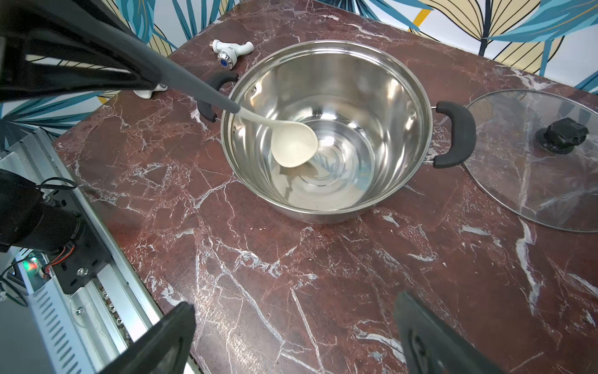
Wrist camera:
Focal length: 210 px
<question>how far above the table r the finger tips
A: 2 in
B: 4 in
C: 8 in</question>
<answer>C: 8 in</answer>
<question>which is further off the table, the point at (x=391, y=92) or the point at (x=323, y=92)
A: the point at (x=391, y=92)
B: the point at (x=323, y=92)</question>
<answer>A: the point at (x=391, y=92)</answer>
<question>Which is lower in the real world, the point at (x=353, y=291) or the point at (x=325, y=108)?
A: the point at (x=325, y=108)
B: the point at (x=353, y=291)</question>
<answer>B: the point at (x=353, y=291)</answer>
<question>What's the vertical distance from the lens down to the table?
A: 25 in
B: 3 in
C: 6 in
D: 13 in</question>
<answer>D: 13 in</answer>
